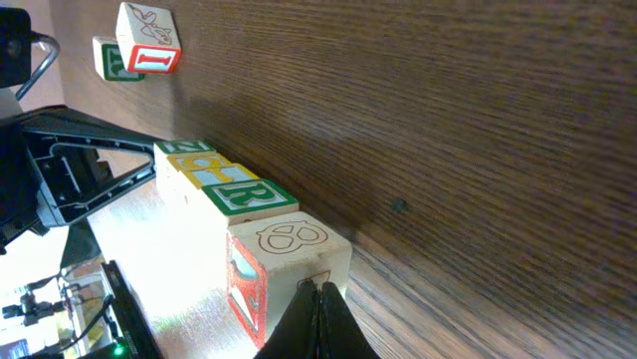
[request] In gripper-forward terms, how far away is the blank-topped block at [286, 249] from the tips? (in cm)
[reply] approximately 1.0 centimeters
